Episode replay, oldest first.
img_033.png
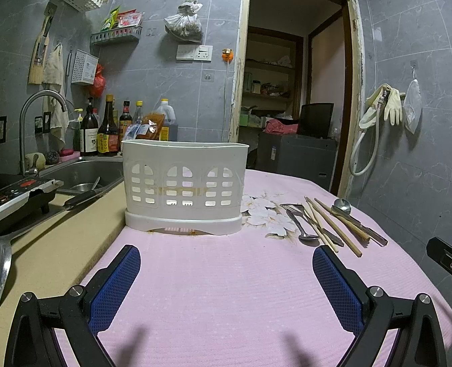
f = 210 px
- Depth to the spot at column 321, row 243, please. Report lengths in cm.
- 28.7 cm
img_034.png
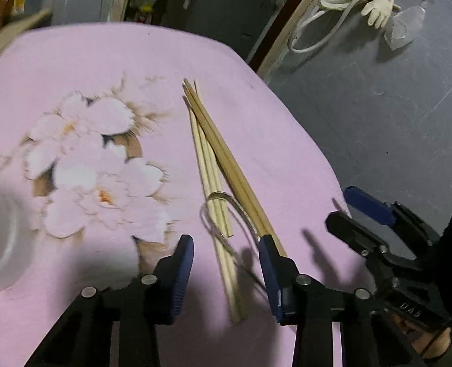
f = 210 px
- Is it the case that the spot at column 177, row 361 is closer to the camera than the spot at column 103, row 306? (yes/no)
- no
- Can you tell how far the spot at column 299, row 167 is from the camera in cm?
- 21.4 cm
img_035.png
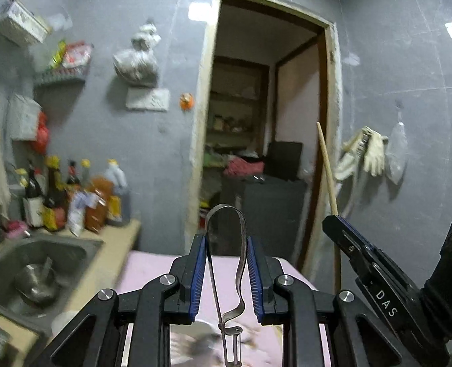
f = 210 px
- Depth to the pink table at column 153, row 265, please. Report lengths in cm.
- 49.0 cm
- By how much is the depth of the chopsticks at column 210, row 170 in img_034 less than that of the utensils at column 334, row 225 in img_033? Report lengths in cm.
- 17.3 cm
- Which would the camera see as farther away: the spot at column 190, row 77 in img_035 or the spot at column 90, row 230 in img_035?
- the spot at column 190, row 77 in img_035
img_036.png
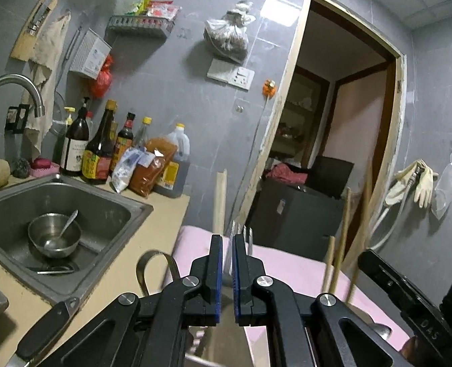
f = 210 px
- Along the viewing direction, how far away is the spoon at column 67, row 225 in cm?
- 44.8 cm
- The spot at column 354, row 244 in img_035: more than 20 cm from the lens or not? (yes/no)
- no
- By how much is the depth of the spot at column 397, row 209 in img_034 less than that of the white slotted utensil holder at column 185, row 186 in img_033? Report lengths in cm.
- 12.5 cm
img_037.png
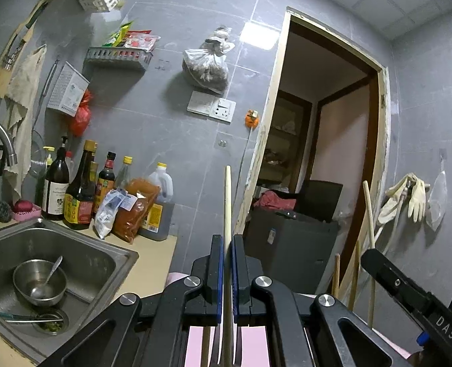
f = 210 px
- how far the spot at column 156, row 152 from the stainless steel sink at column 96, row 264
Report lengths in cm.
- 43.5 cm
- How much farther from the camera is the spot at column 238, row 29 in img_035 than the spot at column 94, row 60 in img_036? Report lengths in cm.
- 118.8 cm
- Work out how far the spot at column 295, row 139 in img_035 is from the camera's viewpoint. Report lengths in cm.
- 162.8 cm
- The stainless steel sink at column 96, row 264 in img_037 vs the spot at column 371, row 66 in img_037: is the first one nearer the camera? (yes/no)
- yes
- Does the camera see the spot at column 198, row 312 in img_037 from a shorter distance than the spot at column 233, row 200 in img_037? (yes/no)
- yes
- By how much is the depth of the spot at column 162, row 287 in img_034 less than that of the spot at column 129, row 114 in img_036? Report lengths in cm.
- 58.7 cm
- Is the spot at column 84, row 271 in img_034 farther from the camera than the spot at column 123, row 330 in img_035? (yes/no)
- yes
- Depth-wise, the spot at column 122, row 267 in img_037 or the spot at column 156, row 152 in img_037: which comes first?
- the spot at column 122, row 267 in img_037
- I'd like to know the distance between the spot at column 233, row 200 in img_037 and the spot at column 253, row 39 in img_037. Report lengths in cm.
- 71.1 cm
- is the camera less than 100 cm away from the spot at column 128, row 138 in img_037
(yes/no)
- yes
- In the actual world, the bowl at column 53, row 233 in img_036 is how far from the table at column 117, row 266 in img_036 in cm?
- 34.8 cm
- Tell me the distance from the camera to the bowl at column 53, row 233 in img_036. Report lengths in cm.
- 41.4 cm
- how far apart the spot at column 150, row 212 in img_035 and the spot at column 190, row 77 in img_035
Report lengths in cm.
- 59.4 cm
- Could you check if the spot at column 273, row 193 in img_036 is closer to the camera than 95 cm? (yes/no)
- no
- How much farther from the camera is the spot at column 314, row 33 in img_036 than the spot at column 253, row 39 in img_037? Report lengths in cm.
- 69.4 cm
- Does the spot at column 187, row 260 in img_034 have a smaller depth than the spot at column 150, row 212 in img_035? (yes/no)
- yes
